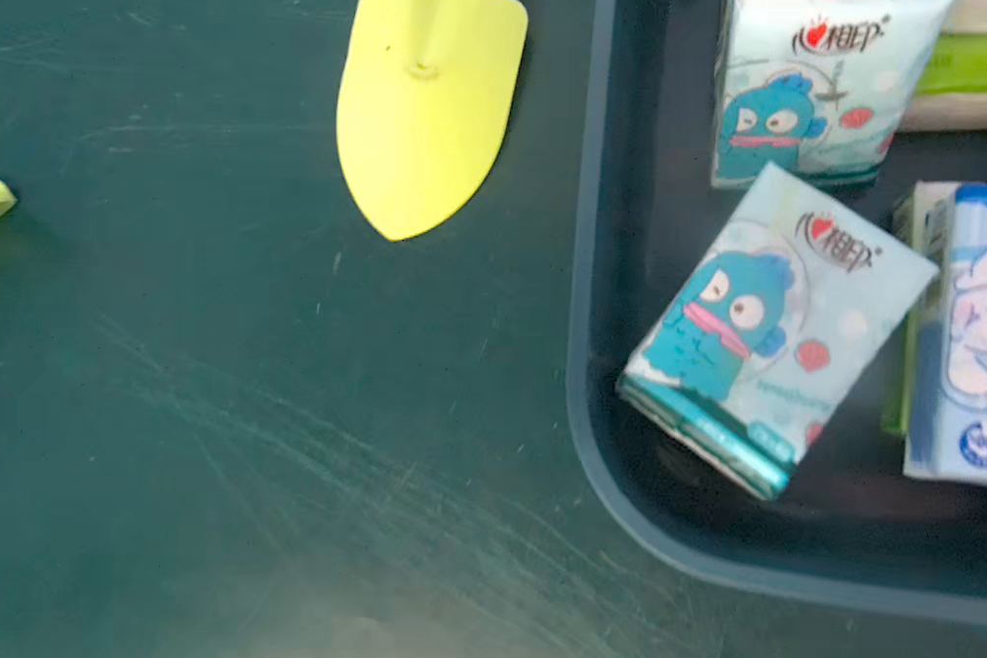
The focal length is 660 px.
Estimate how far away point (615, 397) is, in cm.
21.1
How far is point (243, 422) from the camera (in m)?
0.276
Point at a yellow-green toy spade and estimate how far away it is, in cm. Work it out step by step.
Position in the image: (439, 35)
Opposite edges: (352, 32), (517, 69)
Apparent size = √((517 − 352)² + (69 − 32)²) = 169 px
Actual size ≈ 7.1 cm
Depth = focal length × actual size / apparent size = 660 × 7.1 / 169 = 27.7 cm
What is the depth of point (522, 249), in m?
0.258
